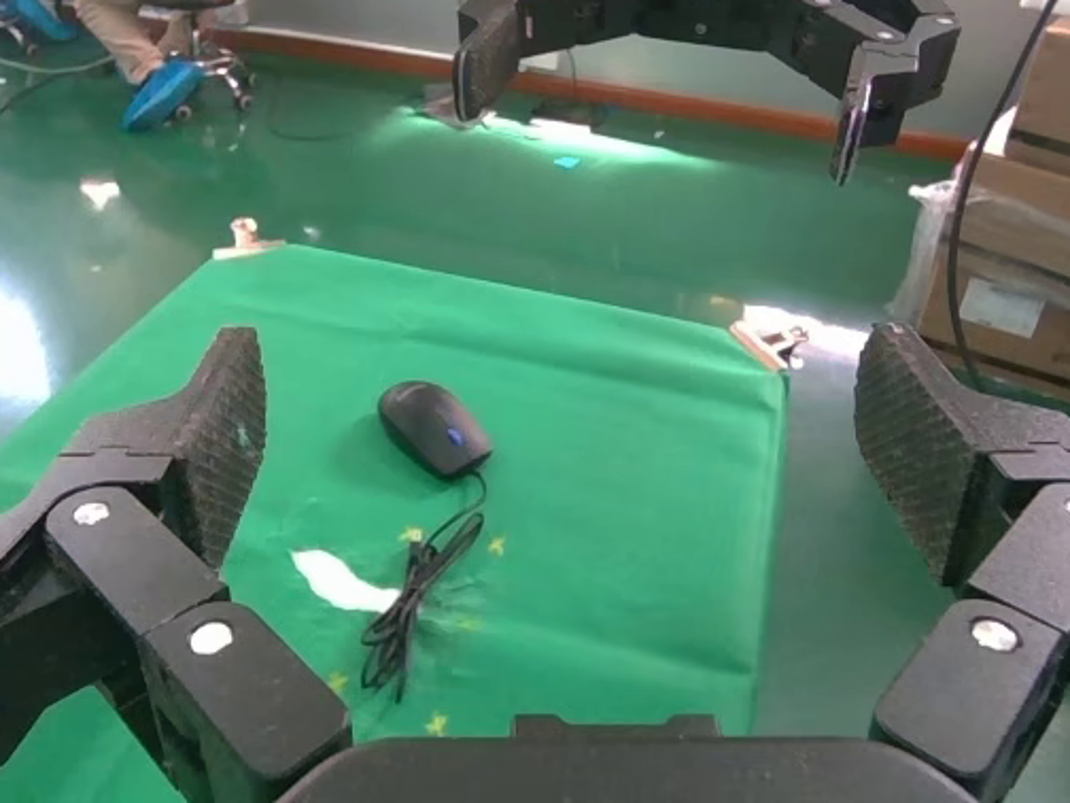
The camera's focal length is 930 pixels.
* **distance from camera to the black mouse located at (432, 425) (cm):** 70
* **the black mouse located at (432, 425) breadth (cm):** 6
